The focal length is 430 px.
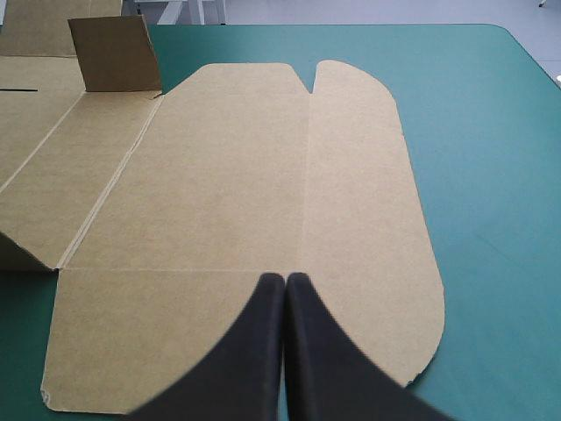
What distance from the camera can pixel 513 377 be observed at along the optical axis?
0.221m

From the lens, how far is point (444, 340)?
23.6 cm

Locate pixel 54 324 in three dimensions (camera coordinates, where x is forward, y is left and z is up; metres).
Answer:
(0.243, 0.125, -0.074)

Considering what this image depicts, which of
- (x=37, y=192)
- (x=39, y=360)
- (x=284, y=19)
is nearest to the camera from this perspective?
(x=39, y=360)

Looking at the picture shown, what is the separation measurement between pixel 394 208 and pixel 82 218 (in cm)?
21.7

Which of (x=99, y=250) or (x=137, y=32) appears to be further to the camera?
(x=137, y=32)

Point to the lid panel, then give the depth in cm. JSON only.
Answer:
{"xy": [263, 192], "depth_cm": 31.8}

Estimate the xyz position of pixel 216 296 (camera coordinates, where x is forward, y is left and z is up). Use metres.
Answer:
(0.251, 0.036, -0.061)

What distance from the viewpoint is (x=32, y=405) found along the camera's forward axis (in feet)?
0.692

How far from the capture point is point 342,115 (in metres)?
0.396

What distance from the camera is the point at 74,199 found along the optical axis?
31.8cm

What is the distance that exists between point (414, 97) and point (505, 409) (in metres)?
0.293

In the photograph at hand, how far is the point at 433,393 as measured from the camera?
215 millimetres

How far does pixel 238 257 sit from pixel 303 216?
55mm

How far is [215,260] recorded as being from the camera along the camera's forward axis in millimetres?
271

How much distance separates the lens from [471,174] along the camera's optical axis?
0.343 m

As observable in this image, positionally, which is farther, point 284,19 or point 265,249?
point 284,19

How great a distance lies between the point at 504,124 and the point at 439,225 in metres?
0.152
